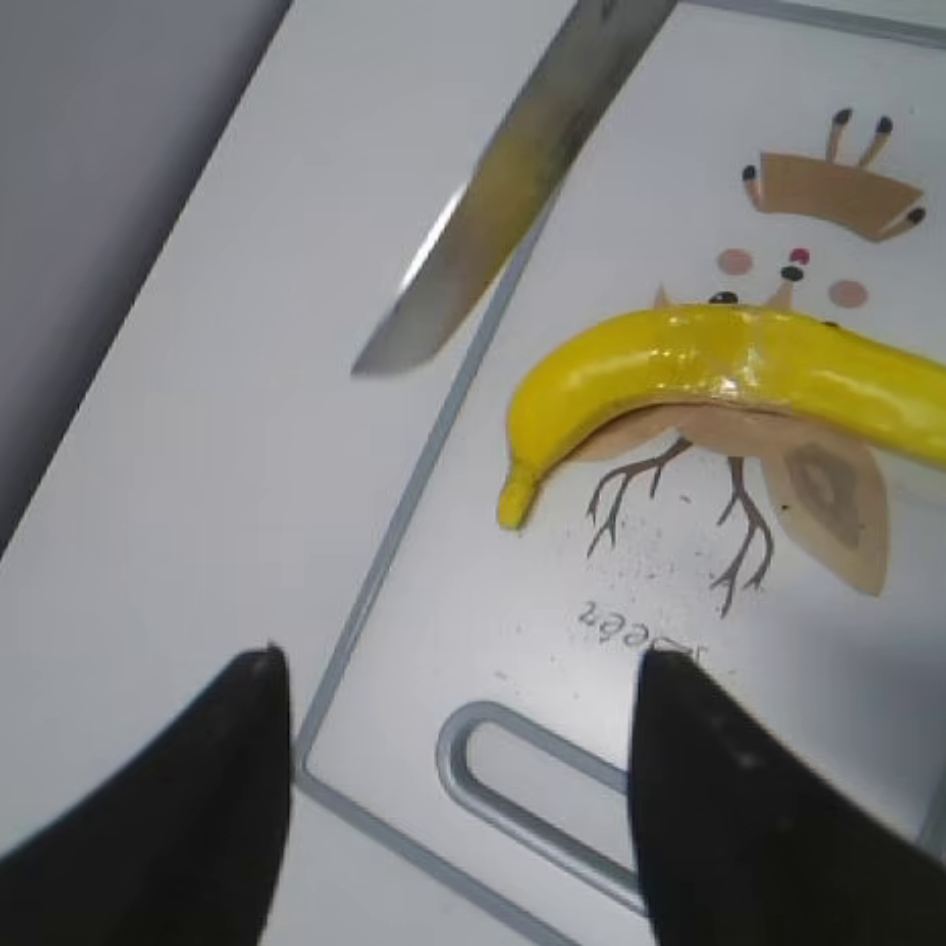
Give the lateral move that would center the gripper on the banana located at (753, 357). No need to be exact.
4 in to the right.

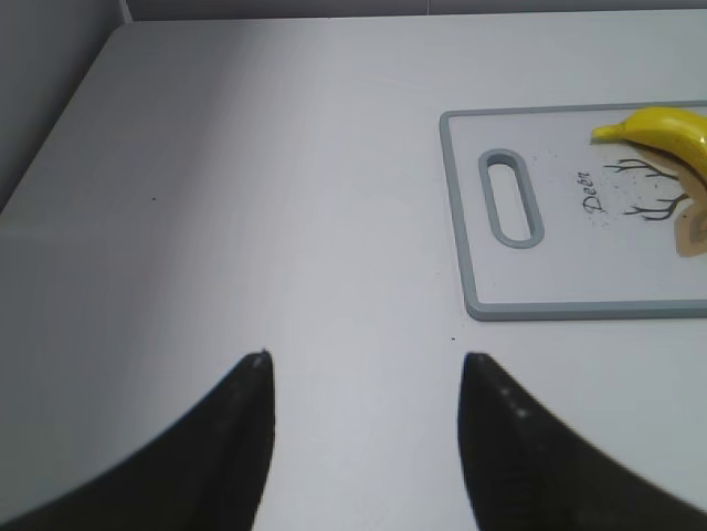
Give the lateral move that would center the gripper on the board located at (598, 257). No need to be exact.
7 in to the right.

